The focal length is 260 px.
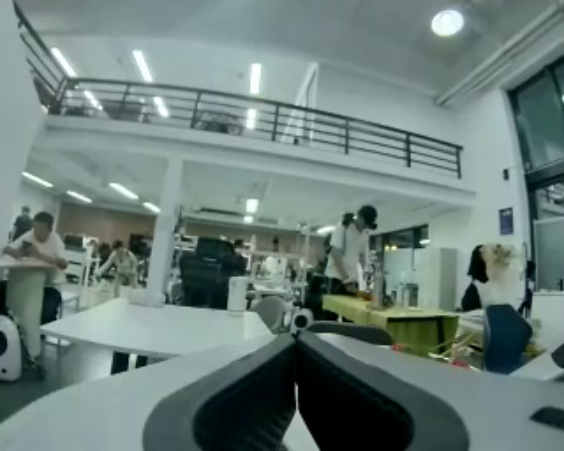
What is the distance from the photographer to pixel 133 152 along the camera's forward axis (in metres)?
3.781

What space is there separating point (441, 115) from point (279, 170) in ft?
14.047

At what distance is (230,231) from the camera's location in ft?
21.369

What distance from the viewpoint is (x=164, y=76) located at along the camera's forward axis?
20.424 feet

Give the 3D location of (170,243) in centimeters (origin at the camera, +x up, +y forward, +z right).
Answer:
(-28.1, 368.6, -160.7)

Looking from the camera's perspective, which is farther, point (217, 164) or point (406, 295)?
point (217, 164)

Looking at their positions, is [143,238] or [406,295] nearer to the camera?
[406,295]

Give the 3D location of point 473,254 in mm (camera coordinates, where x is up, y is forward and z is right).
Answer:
(-593, 4316, 3530)

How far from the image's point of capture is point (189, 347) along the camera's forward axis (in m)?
0.725

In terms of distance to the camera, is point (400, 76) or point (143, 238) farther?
point (143, 238)

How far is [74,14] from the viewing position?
12.452 ft

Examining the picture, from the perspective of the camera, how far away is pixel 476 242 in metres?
4.670

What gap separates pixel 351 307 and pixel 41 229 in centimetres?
270.2

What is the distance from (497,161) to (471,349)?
3.531 meters

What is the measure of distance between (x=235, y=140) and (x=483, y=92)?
527.3 cm

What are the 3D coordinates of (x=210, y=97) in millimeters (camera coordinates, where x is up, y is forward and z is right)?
(2894, 5550, -1641)

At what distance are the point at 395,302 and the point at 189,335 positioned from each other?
6.047 feet

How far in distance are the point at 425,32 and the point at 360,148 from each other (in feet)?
10.245

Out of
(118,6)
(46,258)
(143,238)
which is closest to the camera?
(46,258)

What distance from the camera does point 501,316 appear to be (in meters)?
1.475

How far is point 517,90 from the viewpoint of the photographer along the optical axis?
156.16 inches

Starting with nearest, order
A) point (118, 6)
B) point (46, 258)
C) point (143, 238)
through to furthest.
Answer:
1. point (46, 258)
2. point (118, 6)
3. point (143, 238)

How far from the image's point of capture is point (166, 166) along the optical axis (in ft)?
14.366
